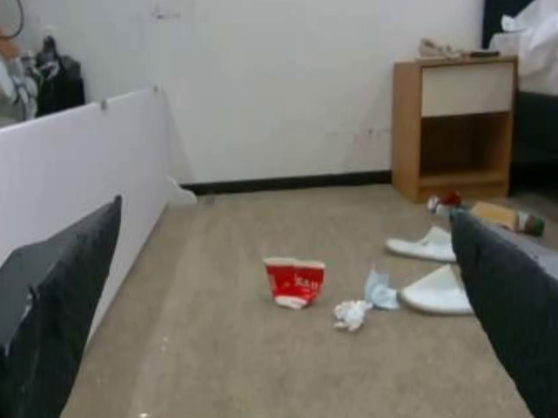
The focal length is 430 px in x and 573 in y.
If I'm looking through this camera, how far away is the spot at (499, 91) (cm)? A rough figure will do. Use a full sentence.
The spot at (499, 91) sits 177 centimetres from the camera.

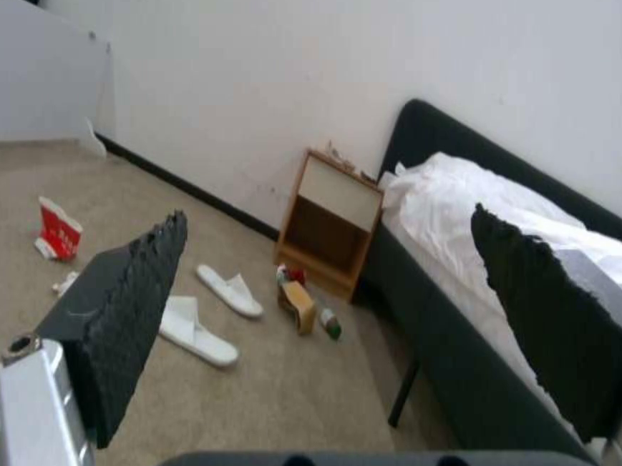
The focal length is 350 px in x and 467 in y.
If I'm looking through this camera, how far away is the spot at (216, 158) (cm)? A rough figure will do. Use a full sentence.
The spot at (216, 158) sits 186 centimetres from the camera.

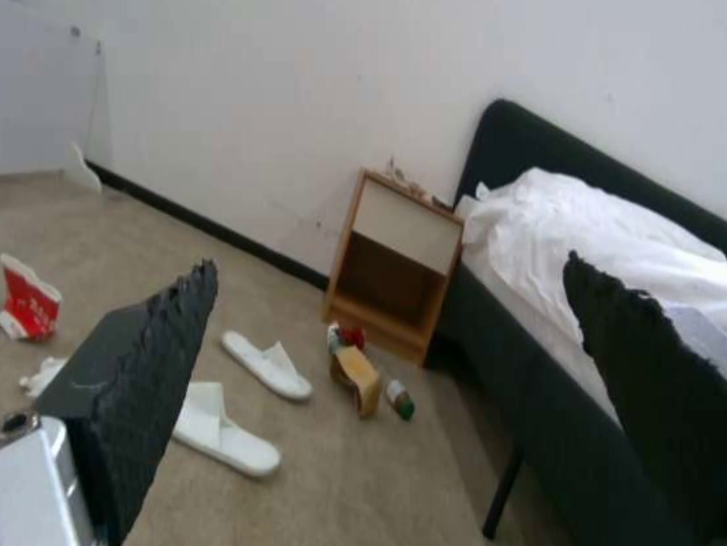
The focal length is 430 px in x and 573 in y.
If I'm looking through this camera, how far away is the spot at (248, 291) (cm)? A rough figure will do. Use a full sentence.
The spot at (248, 291) sits 148 centimetres from the camera.

